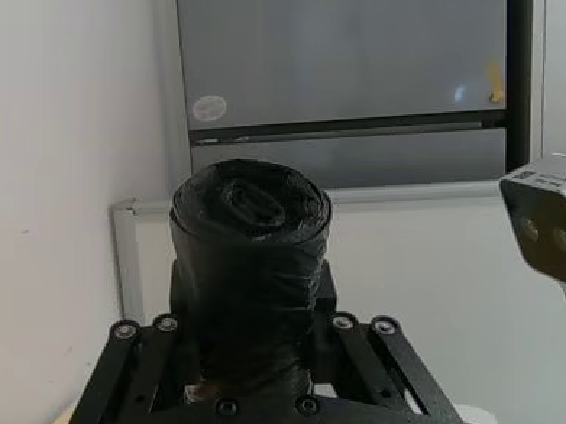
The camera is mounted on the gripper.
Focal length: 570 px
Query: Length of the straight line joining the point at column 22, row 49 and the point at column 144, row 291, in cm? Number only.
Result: 36.7
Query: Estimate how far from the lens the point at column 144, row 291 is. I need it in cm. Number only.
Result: 81.7
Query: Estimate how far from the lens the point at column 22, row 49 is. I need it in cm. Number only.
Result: 61.9
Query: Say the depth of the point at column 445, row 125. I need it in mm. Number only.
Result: 1012
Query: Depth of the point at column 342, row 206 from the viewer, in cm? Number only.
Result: 77.9
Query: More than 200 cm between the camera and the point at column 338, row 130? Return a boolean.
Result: False
